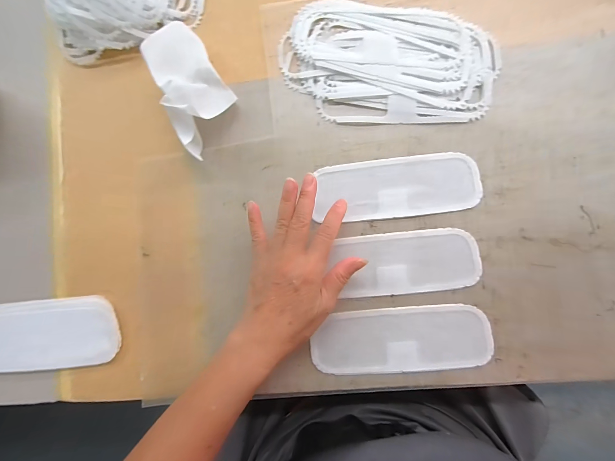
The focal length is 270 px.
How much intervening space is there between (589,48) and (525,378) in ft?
1.196

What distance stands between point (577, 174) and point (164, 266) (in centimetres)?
47.4

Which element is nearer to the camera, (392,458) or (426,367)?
(392,458)

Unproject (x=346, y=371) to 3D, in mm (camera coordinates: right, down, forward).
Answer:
(44, 157, 303)

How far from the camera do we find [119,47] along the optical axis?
331mm

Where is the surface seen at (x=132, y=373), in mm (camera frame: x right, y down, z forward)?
(-203, 166, 317)

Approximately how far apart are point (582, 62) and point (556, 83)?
3.5 centimetres

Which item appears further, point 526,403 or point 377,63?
point 526,403

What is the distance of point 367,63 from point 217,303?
12.82 inches

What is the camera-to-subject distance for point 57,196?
1.103 ft

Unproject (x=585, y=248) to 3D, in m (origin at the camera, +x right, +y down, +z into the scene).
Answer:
(0.297, 0.019, 0.291)

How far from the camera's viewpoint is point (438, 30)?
0.309 metres

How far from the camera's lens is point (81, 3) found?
0.306 m

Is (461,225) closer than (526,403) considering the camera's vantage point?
Yes

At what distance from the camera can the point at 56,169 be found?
34.0 cm

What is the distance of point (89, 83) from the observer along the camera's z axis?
37.1 centimetres

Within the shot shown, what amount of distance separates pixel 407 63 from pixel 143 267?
0.387 metres

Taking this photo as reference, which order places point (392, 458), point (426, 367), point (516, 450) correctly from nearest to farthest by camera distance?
point (392, 458), point (426, 367), point (516, 450)

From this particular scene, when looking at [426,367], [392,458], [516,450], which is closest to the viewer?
[392,458]

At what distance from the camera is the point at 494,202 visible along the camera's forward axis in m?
0.303

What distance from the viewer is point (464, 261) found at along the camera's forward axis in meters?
0.300

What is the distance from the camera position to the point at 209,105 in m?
0.306

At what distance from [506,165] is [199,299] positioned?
1.249ft
